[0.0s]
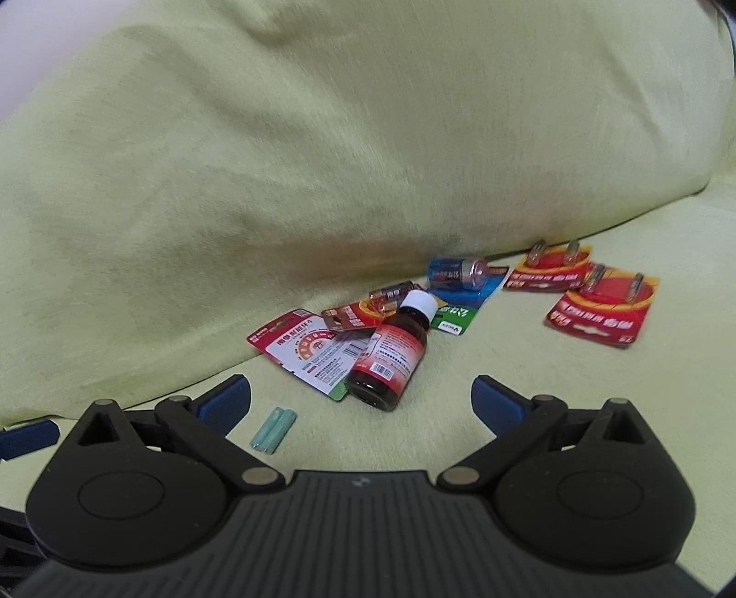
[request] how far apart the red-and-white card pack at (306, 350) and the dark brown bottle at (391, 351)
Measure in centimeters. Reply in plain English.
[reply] About 9.4 cm.
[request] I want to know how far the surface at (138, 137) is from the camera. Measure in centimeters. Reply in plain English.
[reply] The depth is 25.2 cm.
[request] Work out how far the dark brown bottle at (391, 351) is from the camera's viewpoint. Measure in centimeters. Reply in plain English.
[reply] Approximately 25.9 cm.
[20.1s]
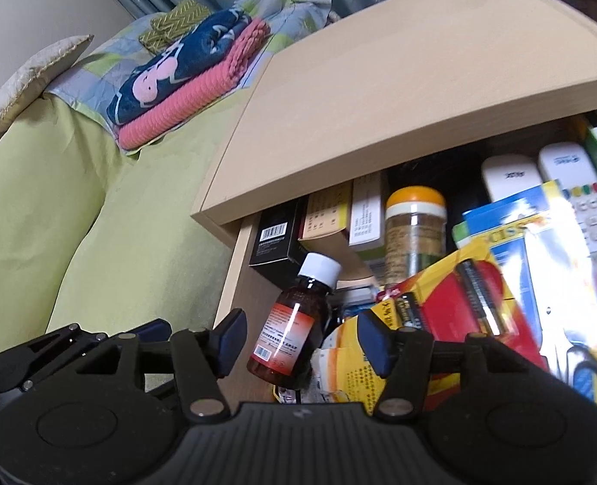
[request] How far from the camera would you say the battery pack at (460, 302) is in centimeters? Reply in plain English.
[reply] 16.4 cm or so.
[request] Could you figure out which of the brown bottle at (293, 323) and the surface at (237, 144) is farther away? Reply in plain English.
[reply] My answer is the surface at (237, 144).
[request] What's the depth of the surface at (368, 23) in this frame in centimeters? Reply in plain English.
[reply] Approximately 32.0 cm.
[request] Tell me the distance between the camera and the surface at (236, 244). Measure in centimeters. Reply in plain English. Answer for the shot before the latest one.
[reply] About 30.7 cm from the camera.
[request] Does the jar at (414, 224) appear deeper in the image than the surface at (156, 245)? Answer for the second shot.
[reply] No.
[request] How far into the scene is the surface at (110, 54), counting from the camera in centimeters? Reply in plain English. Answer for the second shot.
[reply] Somewhere near 92.2 cm.
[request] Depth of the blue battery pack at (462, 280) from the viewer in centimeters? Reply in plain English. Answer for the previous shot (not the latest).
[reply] 33.2 cm or so.
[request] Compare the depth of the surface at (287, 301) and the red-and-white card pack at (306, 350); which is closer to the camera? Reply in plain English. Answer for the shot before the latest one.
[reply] The red-and-white card pack at (306, 350) sits closer.
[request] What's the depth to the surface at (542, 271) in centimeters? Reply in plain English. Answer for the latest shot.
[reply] The camera is 14.2 cm from the surface at (542, 271).
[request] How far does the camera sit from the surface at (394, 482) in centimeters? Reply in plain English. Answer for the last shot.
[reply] 3.7 cm, roughly.
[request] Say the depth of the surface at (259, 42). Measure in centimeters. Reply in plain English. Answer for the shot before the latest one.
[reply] I'd say 25.0 cm.
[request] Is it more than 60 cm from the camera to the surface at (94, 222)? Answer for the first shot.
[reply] No.
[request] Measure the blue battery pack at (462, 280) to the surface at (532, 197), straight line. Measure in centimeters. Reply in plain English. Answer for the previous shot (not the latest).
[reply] Roughly 12.1 cm in a straight line.
